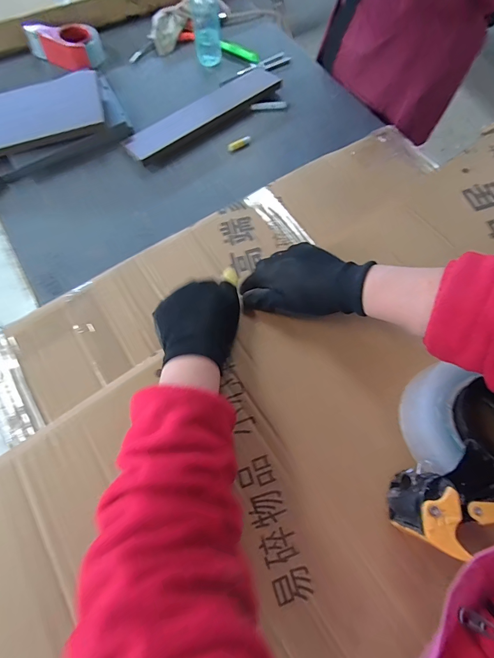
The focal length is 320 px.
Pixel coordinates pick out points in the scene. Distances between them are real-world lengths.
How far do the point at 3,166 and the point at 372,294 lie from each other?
2.652 feet

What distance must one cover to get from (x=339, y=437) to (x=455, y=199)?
0.349 metres

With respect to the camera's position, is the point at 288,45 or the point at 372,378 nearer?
the point at 372,378

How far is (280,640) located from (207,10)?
1.117 metres

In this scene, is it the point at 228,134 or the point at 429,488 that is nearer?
the point at 429,488

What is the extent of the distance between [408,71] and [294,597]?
89.8cm

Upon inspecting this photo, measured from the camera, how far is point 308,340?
36.8 centimetres

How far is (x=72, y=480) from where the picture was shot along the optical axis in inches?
12.67

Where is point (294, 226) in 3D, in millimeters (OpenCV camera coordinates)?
(73, -159, 502)

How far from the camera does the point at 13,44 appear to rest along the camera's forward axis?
83.3cm

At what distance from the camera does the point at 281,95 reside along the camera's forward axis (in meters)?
0.774

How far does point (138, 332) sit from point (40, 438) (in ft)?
0.550

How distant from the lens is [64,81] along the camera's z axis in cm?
70.1

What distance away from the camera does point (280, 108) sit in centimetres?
76.7

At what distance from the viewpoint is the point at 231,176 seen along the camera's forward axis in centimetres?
69.4

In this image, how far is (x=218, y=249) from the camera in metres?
0.488

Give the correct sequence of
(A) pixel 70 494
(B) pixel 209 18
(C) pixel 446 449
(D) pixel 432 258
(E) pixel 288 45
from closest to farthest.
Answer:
(C) pixel 446 449 < (A) pixel 70 494 < (D) pixel 432 258 < (B) pixel 209 18 < (E) pixel 288 45

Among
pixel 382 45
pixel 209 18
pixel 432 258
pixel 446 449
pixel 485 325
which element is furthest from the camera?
pixel 209 18

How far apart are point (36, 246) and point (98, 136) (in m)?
0.275

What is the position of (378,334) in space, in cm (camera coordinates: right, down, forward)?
(14.7, 0.7, 36.0)

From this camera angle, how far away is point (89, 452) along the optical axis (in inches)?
13.12

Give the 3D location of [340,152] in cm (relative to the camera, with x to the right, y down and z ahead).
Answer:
(15.5, -29.1, 53.2)

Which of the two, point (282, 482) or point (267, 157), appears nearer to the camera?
point (282, 482)
